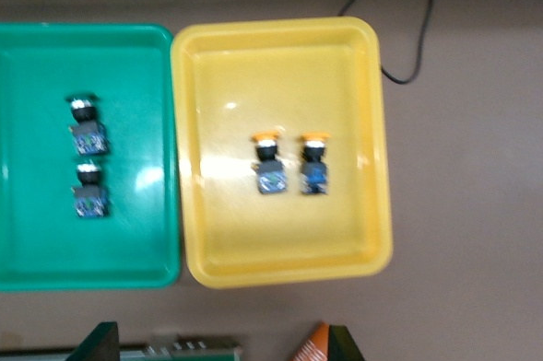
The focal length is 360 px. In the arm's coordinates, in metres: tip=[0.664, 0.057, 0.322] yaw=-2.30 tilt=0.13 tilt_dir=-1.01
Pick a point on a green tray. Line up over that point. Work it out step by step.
Green tray: pixel (36, 246)
Going straight down, the gripper lands at: (232, 250)
Offset right in the picture: about -0.261 m
Offset up in the picture: about 0.010 m
Picture right, in the arm's axes = (cos(yaw), sin(yaw)) = (cos(-2.30), sin(-2.30)) = (-0.666, -0.746)
Picture up, in the arm's axes = (-sin(yaw), cos(yaw)) = (0.746, -0.666)
Move = offset right * picture right + offset up * picture up = -0.261 * (-0.666, -0.746) + 0.010 * (0.746, -0.666) = (0.181, 0.188) m
New position = tip + move = (0.664, 0.057) + (0.181, 0.188) = (0.845, 0.245) m
Length of the move = sqrt(0.181^2 + 0.188^2) = 0.261 m
Lined up to begin with (within 0.02 m)? 0.261 >= 0.02, so no
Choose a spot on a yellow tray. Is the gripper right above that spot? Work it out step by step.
Yellow tray: pixel (296, 77)
Going straight down, the gripper lands at: (232, 250)
Offset right in the picture: about 0.090 m
Offset up in the picture: about 0.232 m
Picture right, in the arm's axes = (cos(yaw), sin(yaw)) = (cos(-2.30), sin(-2.30)) = (-0.666, -0.746)
Picture up, in the arm's axes = (-sin(yaw), cos(yaw)) = (0.746, -0.666)
Move = offset right * picture right + offset up * picture up = 0.090 * (-0.666, -0.746) + 0.232 * (0.746, -0.666) = (0.113, -0.222) m
New position = tip + move = (0.664, 0.057) + (0.113, -0.222) = (0.777, -0.165) m
Length of the move = sqrt(0.113^2 + (-0.222)^2) = 0.249 m
Lined up (within 0.02 m)? 0.249 >= 0.02, so no
